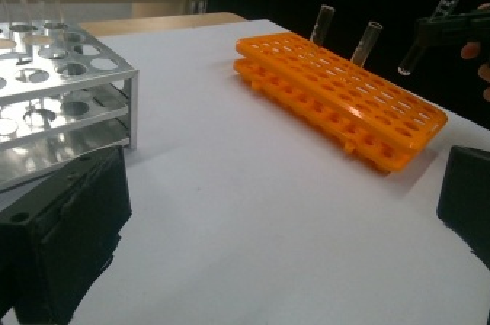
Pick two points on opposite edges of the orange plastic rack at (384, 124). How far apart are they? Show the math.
Real span ≈ 23.3 cm
Opposite edges: (237, 51), (424, 146)
Apparent span = √((424 - 237)² + (146 - 51)²) = 210 px
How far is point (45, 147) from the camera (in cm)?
21.6
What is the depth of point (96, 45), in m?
0.240
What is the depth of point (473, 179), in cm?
8.0
